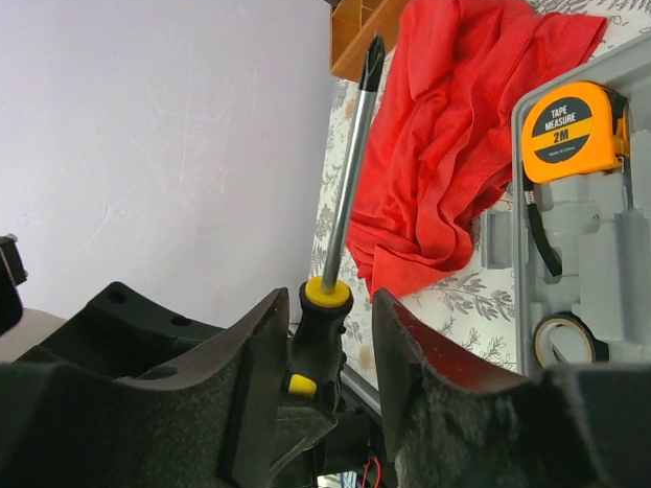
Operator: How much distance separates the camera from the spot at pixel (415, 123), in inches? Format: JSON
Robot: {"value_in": 14.8}
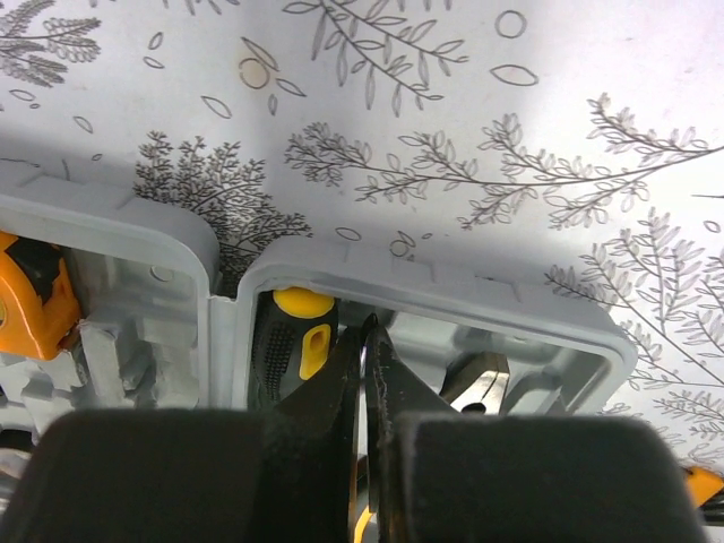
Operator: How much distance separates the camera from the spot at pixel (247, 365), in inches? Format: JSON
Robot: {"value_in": 5.6}
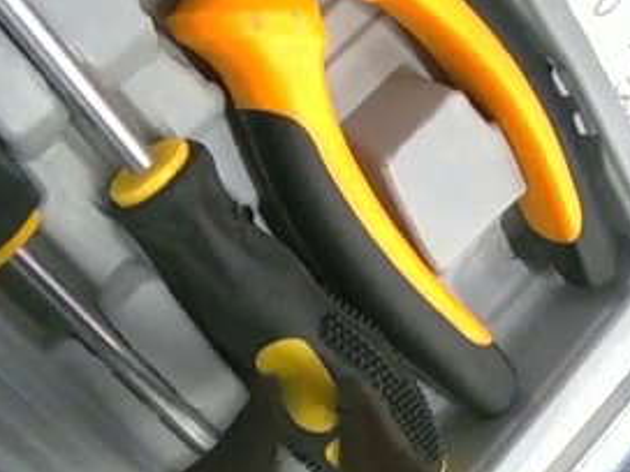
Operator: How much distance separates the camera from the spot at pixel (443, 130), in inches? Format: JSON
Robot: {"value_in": 6.0}
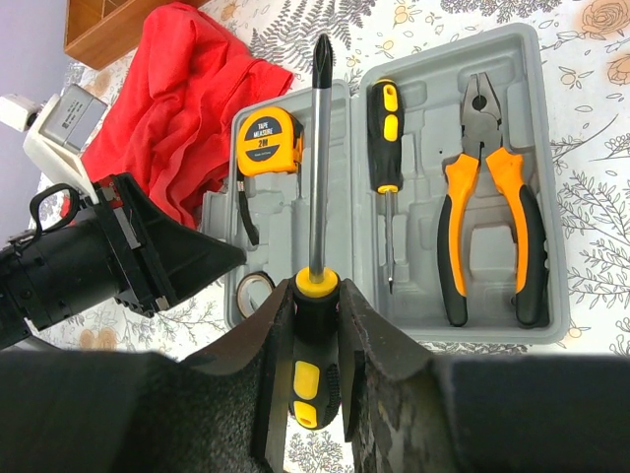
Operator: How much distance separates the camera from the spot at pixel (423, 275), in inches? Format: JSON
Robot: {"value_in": 10.4}
